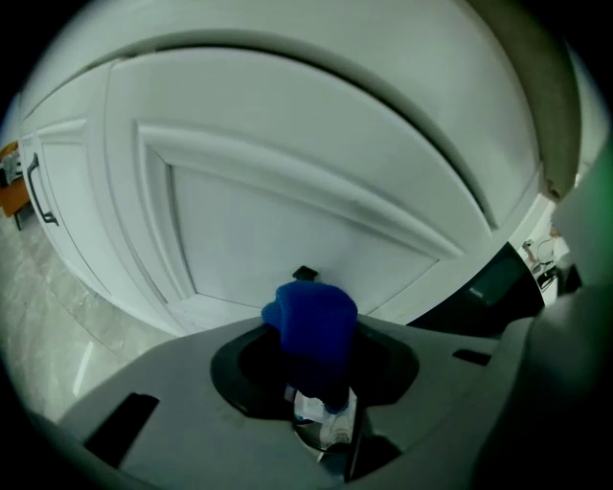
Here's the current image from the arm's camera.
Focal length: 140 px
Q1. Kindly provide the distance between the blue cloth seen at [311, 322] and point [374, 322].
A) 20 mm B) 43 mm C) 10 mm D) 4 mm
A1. B

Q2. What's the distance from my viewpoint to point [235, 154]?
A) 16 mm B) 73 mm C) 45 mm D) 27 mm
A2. C

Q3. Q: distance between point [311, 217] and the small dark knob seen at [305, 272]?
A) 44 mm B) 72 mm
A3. A

